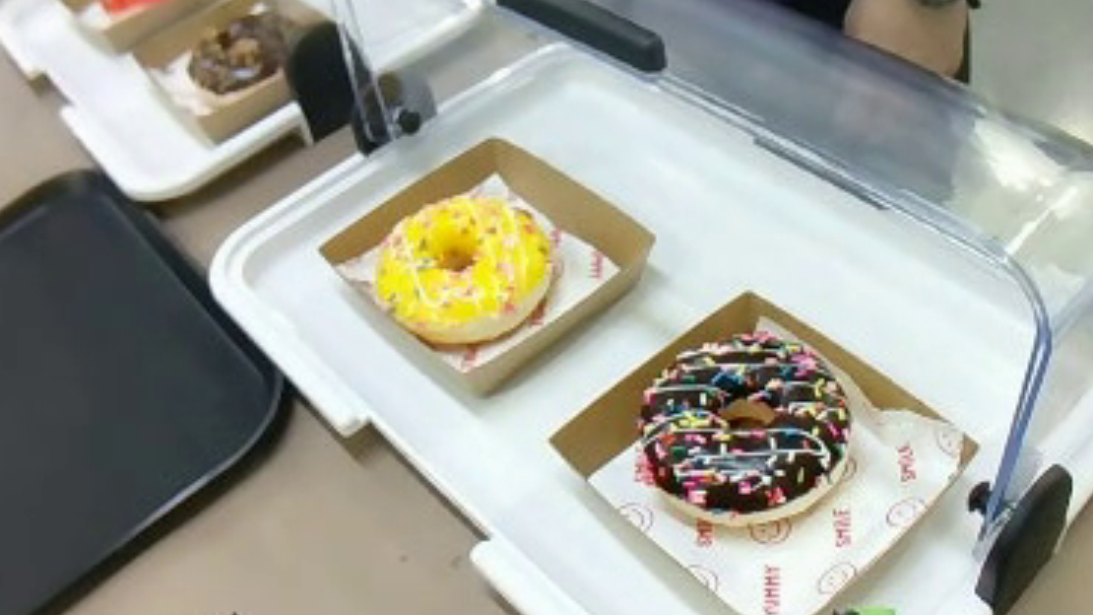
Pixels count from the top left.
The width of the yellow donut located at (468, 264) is 0.092 m.
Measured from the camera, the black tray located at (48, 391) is 0.574 m away.
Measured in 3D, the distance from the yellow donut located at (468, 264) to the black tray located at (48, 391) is 0.268 m.
